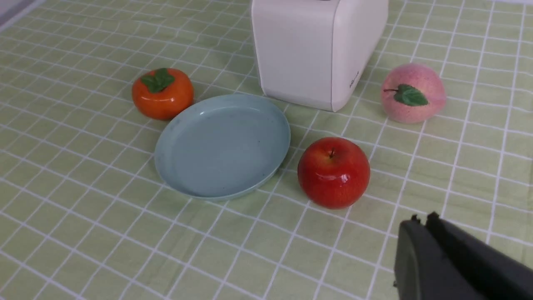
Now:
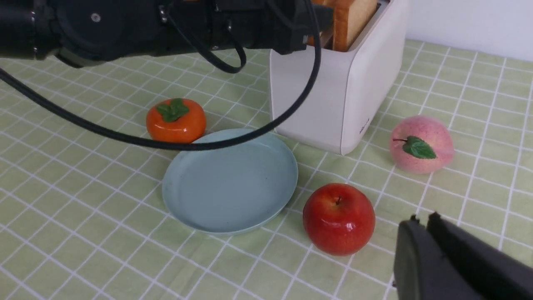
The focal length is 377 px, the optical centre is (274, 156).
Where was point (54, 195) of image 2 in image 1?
[46, 176]
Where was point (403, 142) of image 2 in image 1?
[394, 92]
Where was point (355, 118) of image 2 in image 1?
[343, 71]
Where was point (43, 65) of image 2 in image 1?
[22, 49]
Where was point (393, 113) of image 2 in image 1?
[383, 66]
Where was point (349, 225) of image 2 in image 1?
[343, 176]
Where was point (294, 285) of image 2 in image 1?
[294, 241]
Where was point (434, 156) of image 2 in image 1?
[425, 102]
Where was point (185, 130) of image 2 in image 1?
[172, 99]
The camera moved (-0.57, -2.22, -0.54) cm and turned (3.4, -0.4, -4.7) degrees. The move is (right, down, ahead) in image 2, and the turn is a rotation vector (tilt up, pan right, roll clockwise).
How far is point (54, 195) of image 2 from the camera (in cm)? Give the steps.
Same point in image 1: (46, 176)
Lens distortion: small
Corrected for the turn = (46, 176) rotated by (-3.4, 0.4, 4.7) degrees = (47, 180)
Disparity in y = 180 − 195 = -15 px
Pixels from centre = 180 − 156 = 24 px
Depth = (focal length × move down − pixels from centre × move ahead) ÷ disparity = (377 × (-2.22) − 24 × (-0.54)) ÷ (-15) = (-836.94 − (-12.96)) ÷ (-15) = -823.98 ÷ (-15) = 54.9 cm
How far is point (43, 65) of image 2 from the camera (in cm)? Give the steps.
Same point in image 1: (22, 49)
Lens distortion: small
Corrected for the turn = (22, 49) rotated by (-3.4, 0.4, 4.7) degrees = (38, 54)
Disparity in y = 54 − 65 = -11 px
Pixels from centre = 54 − 156 = -102 px
Depth = (focal length × move down − pixels from centre × move ahead) ÷ disparity = (377 × (-2.22) − (-102) × (-0.54)) ÷ (-11) = (-836.94 − 55.08) ÷ (-11) = -892.02 ÷ (-11) = 81.1 cm
